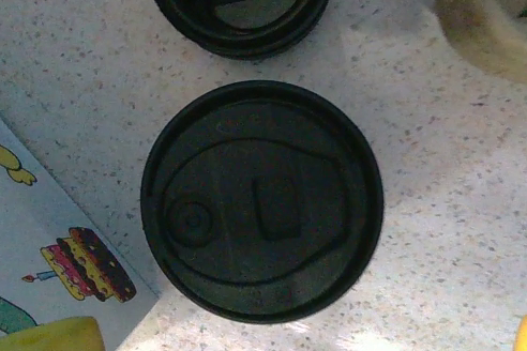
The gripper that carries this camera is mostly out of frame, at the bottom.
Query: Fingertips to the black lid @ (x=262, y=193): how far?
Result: about 5.7 cm
